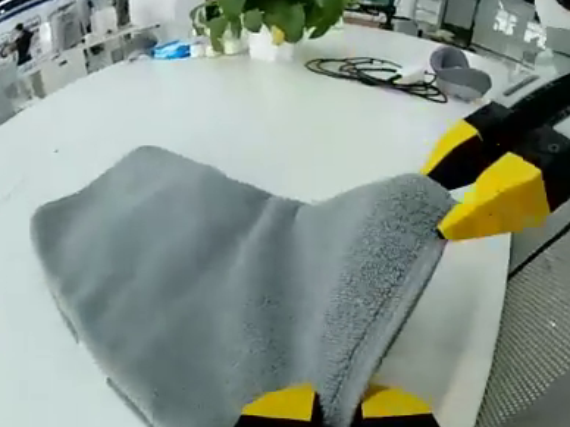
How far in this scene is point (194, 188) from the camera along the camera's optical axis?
10.79 inches

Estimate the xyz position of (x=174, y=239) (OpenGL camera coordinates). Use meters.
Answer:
(-0.087, -0.018, -0.232)

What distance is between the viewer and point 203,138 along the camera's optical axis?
1.266ft

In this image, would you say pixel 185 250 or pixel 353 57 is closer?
pixel 185 250

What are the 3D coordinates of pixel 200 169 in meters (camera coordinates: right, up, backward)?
(-0.084, 0.044, -0.299)

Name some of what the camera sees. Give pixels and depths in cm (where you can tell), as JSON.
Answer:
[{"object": "grey towel", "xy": [226, 283], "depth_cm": 19.8}, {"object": "white table", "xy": [21, 151]}]

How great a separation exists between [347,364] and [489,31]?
21.425 ft

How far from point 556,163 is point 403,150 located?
0.929 feet

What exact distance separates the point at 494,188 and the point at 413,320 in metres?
0.116

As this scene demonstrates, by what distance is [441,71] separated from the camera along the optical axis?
1.832ft

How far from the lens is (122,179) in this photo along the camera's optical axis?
0.303m

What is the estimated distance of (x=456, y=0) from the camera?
4.200m

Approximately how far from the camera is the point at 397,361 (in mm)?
165

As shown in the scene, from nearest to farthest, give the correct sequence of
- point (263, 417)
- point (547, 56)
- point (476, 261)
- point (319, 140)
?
point (263, 417), point (547, 56), point (476, 261), point (319, 140)

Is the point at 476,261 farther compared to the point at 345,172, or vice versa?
the point at 345,172

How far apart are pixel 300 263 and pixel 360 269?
2.46 inches

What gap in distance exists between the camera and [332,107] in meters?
0.464

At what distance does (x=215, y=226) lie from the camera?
238 mm
